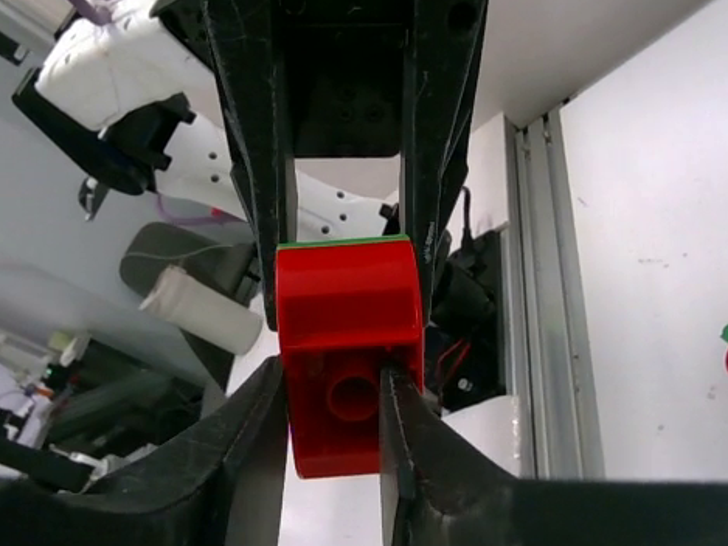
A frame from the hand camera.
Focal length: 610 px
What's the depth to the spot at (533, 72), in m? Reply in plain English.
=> Seen from the camera, the spot at (533, 72) lies at a depth of 0.73 meters.
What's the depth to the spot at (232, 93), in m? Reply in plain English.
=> Seen from the camera, the spot at (232, 93) lies at a depth of 0.16 meters.
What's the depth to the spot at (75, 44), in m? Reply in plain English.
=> Seen from the camera, the spot at (75, 44) lies at a depth of 0.41 meters.
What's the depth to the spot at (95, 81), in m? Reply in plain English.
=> Seen from the camera, the spot at (95, 81) lies at a depth of 0.41 meters.
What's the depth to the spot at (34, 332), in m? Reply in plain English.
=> Seen from the camera, the spot at (34, 332) lies at a depth of 2.81 meters.
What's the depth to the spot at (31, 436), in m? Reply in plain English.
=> Seen from the camera, the spot at (31, 436) lies at a depth of 2.72 meters.
